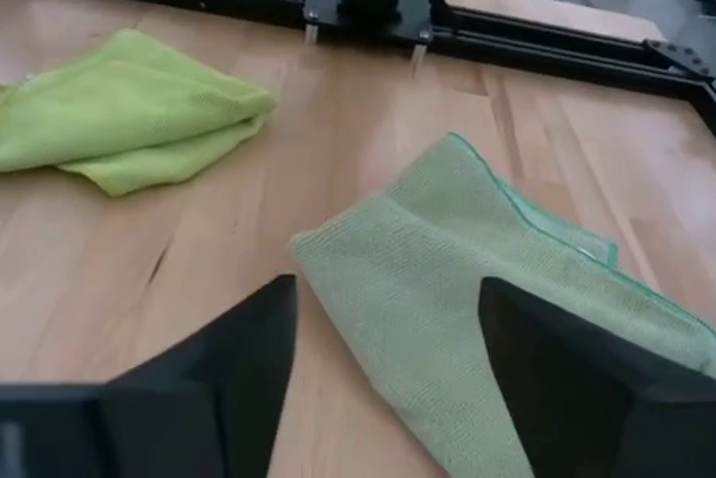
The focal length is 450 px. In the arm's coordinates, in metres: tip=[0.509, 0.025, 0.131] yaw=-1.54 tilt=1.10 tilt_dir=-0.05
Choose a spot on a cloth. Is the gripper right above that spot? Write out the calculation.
Cloth: at (130, 117)
Going straight down, the gripper lands at: (320, 456)
Gap right in the picture ≈ -0.135 m
Gap up in the picture ≈ 0.180 m
Picture right, in the arm's axes = (cos(yaw), sin(yaw)) = (cos(-1.54), sin(-1.54)) = (0.031, -1.000)
Picture up, in the arm's axes = (-sin(yaw), cos(yaw)) = (1.000, 0.031)
Move = gap right × picture right + gap up × picture up = -0.135 × (0.031, -1.000) + 0.180 × (1.000, 0.031) = (0.176, 0.141) m
New position = tip + move = (0.509, 0.025) + (0.176, 0.141) = (0.685, 0.166) m
Length of the move = √(0.176² + 0.141²) = 0.226 m
Lined up (within 0.02 m)? 0.226 ≥ 0.02, so no
